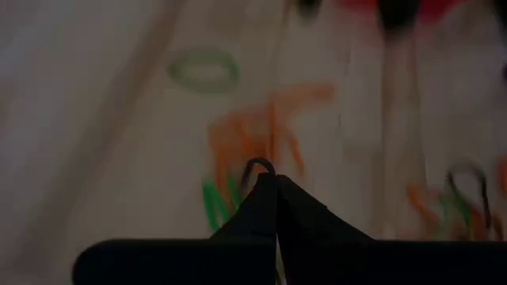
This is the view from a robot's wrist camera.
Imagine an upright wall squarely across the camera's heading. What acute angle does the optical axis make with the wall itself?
27°
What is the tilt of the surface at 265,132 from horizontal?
2°
